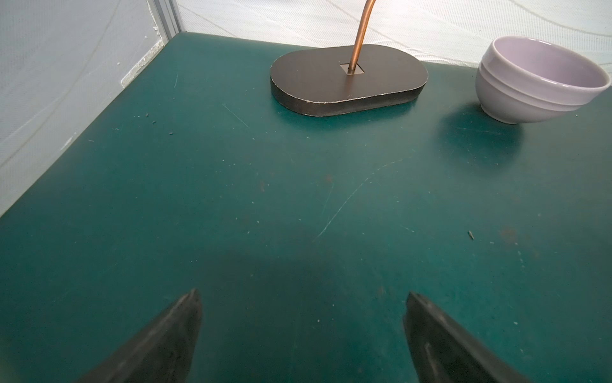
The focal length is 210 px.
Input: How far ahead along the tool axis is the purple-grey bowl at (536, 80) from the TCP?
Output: That'd be 16.9 cm.
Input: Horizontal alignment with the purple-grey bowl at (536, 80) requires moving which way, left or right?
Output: From what I can see, right.
